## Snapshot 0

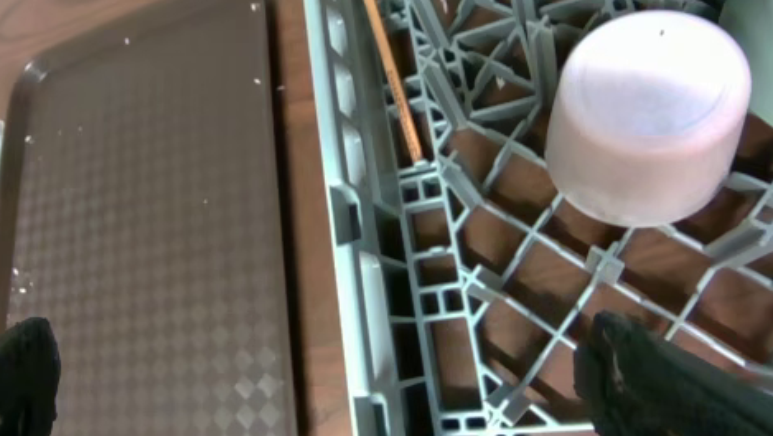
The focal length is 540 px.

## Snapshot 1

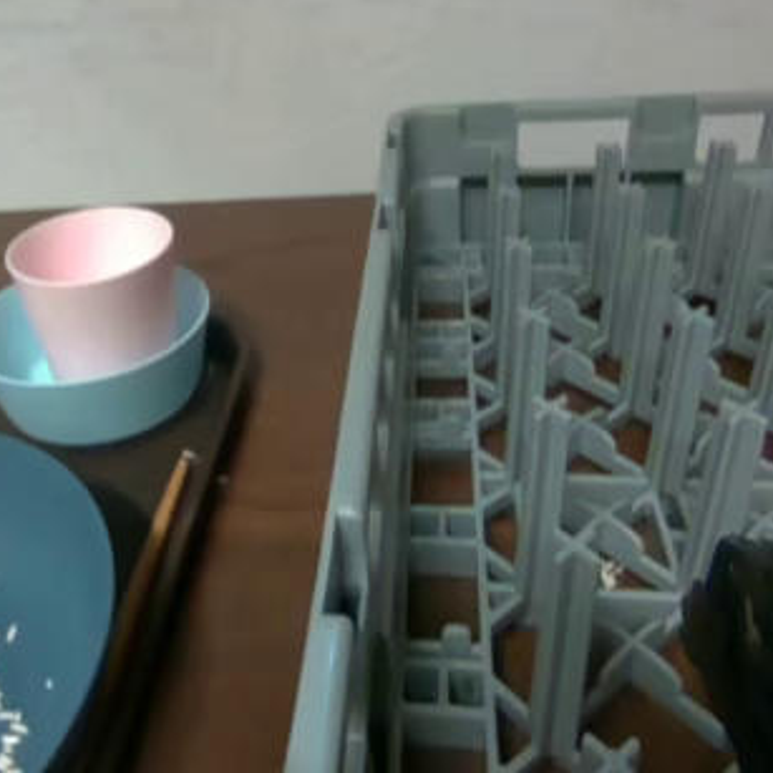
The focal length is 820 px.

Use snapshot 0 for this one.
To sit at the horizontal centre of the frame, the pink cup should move left.
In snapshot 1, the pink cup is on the left.
